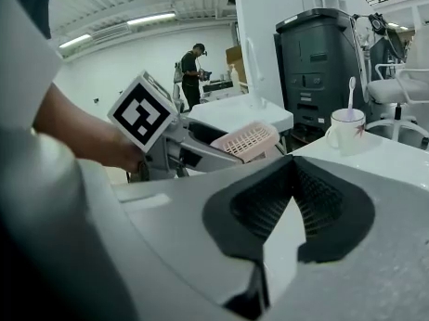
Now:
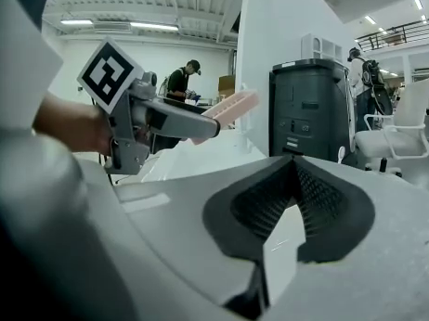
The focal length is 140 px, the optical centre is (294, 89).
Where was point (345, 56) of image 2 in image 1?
[351, 10]
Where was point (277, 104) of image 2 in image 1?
[286, 62]
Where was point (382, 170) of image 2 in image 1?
[397, 117]
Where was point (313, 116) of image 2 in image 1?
[323, 68]
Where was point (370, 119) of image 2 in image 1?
[381, 68]
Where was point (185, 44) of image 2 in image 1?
[185, 28]
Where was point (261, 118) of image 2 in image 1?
[272, 78]
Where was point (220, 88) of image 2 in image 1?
[229, 61]
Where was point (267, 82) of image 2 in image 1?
[273, 43]
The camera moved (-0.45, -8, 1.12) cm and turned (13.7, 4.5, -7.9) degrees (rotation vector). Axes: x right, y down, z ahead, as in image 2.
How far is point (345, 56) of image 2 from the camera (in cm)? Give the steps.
Match in image 1: (351, 10)
Lens distortion: too large to triangulate
Depth by eye ≈ 325.3 cm
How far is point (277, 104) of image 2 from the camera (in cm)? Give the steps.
Match in image 1: (286, 62)
Lens distortion: small
Without the rotation = (286, 62) rotated by (-13.7, -4.5, 7.9) degrees = (277, 94)
Shift in y = 94 - 104 = -10 px
Pixels from centre = 94 - 89 = 5 px
Depth = (focal length * move down - pixels from centre * move ahead) / shift = (140 * (-8) - 5 * 1.12) / (-10) = (-1120 - 5.6) / (-10) = -1125.6 / (-10) = 112.6 cm
